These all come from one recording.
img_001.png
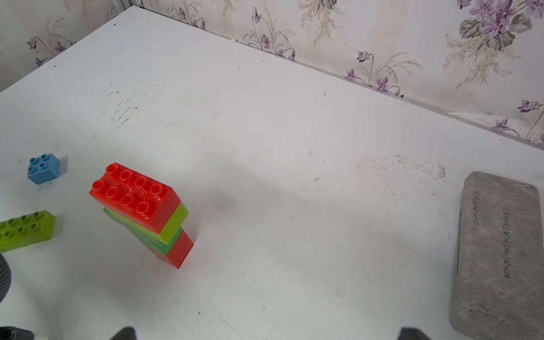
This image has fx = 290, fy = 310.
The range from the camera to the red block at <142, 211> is 20.8 centimeters.
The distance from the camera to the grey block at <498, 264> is 27.0 centimeters.
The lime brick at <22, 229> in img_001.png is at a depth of 34.8 centimeters.
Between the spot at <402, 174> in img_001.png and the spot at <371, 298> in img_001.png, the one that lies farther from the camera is the spot at <402, 174> in img_001.png.
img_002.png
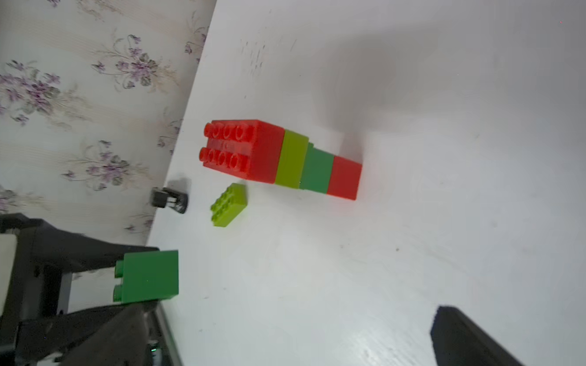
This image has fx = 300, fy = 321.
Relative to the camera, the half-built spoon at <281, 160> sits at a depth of 18.2 centimeters.
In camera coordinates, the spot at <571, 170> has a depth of 16.9 centimeters.
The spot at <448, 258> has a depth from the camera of 21.1 centimeters.
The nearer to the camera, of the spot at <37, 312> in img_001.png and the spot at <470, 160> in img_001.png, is the spot at <37, 312> in img_001.png.
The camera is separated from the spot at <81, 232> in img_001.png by 36.2 centimeters.
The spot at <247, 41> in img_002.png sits 49.8 centimeters from the camera.
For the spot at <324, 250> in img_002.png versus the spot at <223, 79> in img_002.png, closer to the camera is the spot at <324, 250> in img_002.png.
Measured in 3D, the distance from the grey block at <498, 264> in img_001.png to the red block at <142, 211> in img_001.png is 31.8 centimeters.
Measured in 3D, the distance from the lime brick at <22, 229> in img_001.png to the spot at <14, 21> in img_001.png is 48.2 centimeters.
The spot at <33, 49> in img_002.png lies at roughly 55.4 centimeters from the camera.
